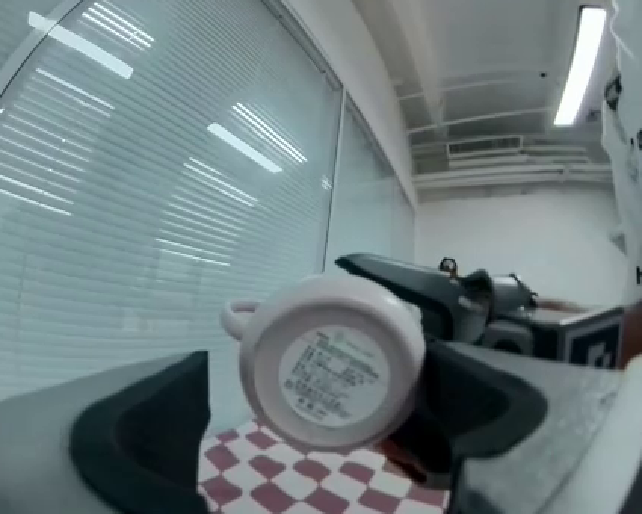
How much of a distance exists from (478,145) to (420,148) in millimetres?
876

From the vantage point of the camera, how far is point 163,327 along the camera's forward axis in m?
0.491

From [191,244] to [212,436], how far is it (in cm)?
60.0

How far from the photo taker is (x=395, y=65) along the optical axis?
2174 millimetres

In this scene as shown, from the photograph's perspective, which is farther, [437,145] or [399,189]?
[437,145]

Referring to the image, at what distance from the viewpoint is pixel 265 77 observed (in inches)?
29.23

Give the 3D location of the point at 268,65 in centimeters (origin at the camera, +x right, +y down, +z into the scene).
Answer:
(-21.6, -79.4, 75.0)

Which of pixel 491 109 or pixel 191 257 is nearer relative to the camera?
pixel 191 257

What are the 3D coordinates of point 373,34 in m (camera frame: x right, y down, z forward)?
(0.605, -2.419, 1.810)

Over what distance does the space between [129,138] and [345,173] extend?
115.1 centimetres

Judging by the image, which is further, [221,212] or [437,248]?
[437,248]

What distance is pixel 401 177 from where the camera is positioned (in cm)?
259.0

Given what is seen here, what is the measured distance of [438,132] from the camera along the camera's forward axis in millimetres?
2901

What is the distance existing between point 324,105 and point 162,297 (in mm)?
1220

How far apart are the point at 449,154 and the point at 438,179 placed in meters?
0.413

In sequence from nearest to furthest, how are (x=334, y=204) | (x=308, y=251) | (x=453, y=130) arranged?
(x=308, y=251) < (x=334, y=204) < (x=453, y=130)

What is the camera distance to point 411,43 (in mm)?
1694

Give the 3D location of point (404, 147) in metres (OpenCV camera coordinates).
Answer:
(1.131, -1.463, 2.778)

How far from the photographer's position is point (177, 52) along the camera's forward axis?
0.437 metres

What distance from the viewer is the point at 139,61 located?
14.12 inches

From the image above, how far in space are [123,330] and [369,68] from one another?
99.37 inches

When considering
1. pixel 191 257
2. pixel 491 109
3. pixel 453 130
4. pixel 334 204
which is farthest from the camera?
pixel 453 130

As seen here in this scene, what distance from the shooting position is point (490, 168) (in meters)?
2.676
